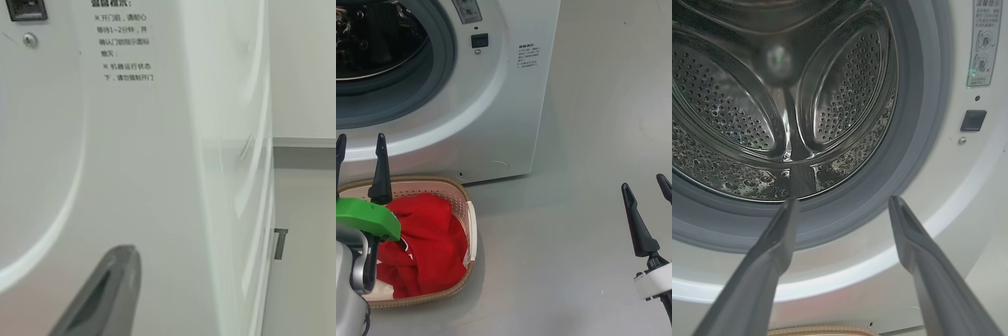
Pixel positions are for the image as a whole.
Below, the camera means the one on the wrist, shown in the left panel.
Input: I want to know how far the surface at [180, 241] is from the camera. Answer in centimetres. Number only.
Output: 33.9
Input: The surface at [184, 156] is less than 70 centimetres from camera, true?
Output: yes
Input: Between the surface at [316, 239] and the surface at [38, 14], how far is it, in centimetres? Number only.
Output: 61.4
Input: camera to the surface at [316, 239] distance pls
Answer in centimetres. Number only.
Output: 79.8
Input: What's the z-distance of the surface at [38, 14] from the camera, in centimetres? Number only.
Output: 30.0
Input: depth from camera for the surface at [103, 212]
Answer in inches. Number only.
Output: 13.4
